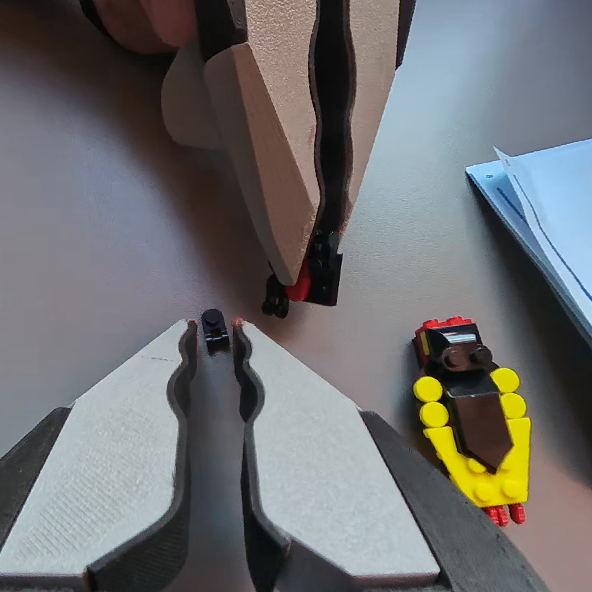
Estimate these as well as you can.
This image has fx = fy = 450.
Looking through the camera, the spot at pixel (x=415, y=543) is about 2.7 in away.
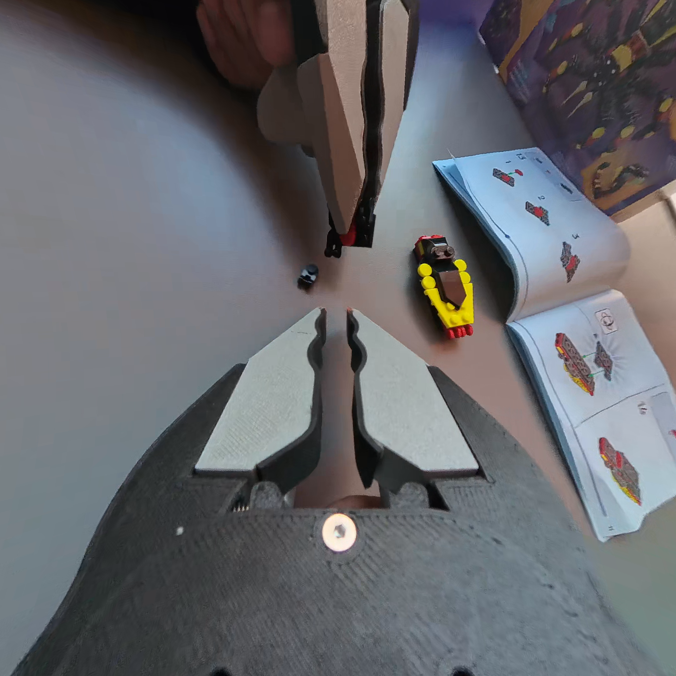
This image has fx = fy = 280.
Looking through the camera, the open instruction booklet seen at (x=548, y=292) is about 7.1 in away.
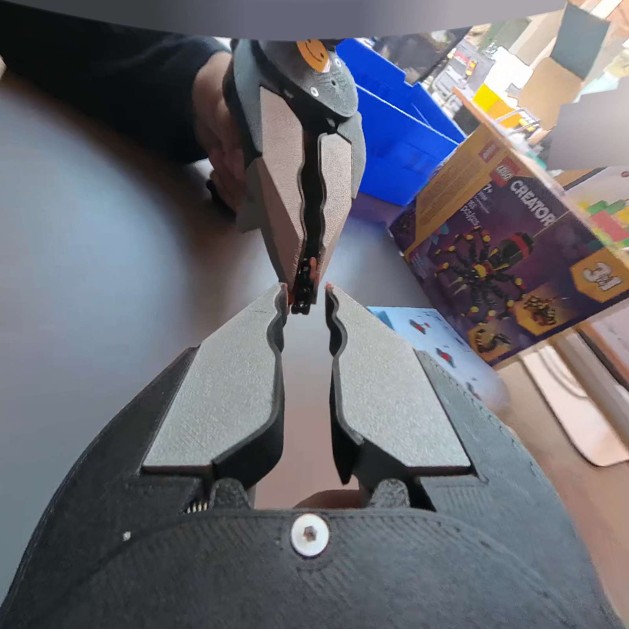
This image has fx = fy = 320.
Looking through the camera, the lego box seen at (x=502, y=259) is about 11.4 in away.
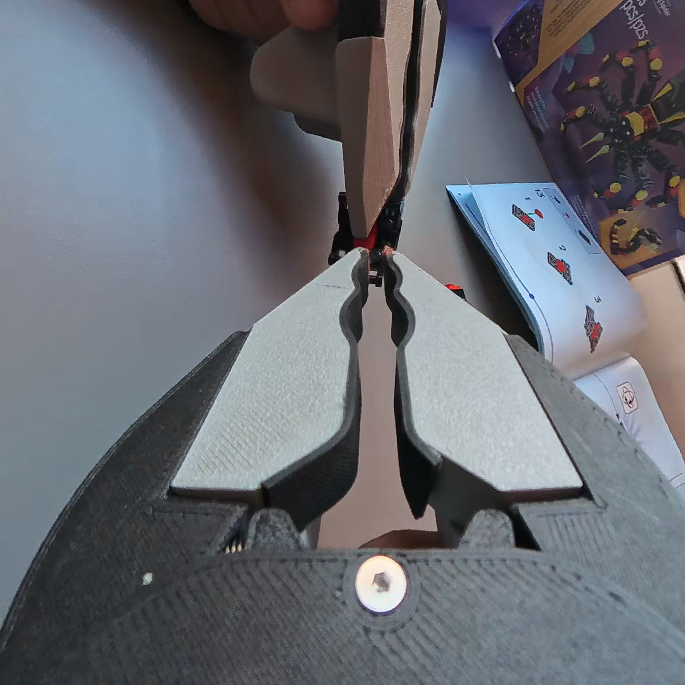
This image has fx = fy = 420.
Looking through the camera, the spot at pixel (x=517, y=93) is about 10.9 in away.
